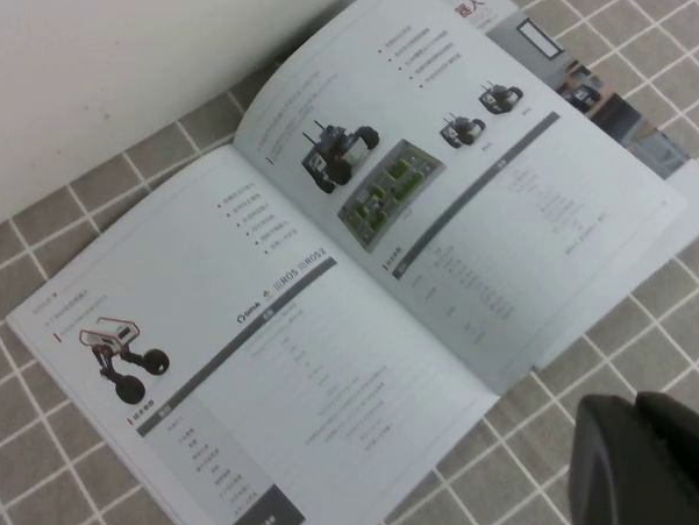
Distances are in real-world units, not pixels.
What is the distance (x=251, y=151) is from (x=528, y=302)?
0.827 ft

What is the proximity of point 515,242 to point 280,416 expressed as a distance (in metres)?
0.209

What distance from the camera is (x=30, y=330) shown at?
0.529 meters

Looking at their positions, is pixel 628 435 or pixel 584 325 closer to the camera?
pixel 628 435

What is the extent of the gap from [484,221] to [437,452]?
0.168 metres

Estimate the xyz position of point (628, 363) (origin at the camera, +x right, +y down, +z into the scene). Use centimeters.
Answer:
(20.0, 7.3, 50.5)

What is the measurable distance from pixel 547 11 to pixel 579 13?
0.029 metres

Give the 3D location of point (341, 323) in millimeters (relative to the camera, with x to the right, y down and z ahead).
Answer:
(-6, 45, 517)

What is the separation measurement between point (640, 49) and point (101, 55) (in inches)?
17.49

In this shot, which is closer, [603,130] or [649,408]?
[649,408]

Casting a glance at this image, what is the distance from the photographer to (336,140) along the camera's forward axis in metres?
0.545

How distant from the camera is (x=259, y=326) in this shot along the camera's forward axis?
20.34 inches

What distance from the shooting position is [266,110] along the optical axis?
0.567 m

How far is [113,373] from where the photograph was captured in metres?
0.512

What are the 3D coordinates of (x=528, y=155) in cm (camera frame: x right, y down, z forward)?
(13.5, -8.1, 53.3)

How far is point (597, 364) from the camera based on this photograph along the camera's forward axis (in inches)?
19.92

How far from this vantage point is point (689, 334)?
0.512 meters

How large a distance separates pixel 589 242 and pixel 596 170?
61 millimetres

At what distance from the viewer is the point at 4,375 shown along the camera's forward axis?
1.697ft

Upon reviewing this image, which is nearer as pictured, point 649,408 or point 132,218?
point 649,408

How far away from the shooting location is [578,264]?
0.503 metres
